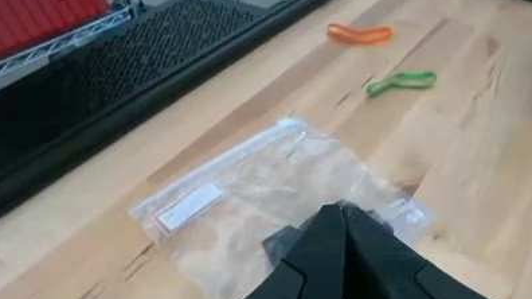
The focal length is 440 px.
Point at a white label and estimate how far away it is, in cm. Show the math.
Position in the image: (172, 217)
Opposite edges: (162, 226), (216, 185)
Span in pixels = sqrt((216 - 162)^2 + (226 - 185)^2) = 68 px
True span: about 4.9 cm
Distance from the camera = focal length * true span / span in pixels = 440 * 4.9 / 68 = 31.7 cm
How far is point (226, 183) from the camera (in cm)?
33.3
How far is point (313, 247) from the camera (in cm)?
7.9
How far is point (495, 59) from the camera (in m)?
0.484
